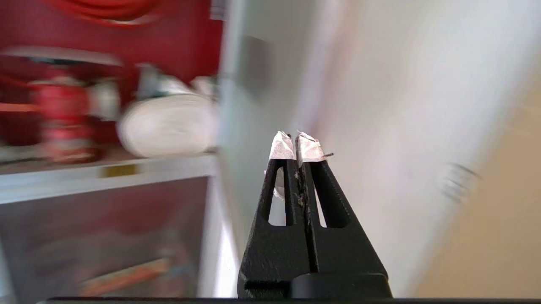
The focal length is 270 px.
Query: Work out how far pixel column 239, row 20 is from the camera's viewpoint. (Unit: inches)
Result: approximately 26.9 in
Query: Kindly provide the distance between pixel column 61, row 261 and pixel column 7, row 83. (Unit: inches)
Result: approximately 19.2 in
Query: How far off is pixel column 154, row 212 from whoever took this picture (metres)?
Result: approximately 0.848 m
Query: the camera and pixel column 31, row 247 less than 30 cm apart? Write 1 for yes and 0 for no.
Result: 0
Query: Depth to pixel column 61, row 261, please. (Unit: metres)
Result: approximately 0.761 m
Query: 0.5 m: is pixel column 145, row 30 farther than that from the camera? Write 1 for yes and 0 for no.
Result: 1
